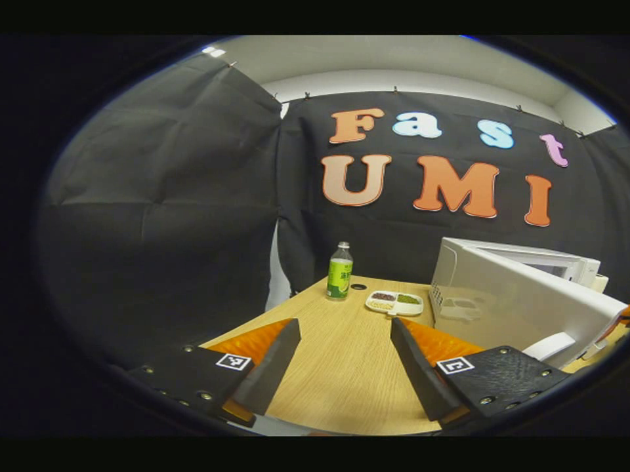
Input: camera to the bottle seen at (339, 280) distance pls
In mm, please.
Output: About 534 mm
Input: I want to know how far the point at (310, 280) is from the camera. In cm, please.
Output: About 115.6 cm
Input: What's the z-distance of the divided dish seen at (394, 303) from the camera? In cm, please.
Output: About 54.8 cm
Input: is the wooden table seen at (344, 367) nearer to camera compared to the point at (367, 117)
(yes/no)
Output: Yes
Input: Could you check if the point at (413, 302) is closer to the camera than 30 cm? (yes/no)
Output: No
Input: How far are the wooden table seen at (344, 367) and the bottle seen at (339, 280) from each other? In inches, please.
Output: About 10.8 in
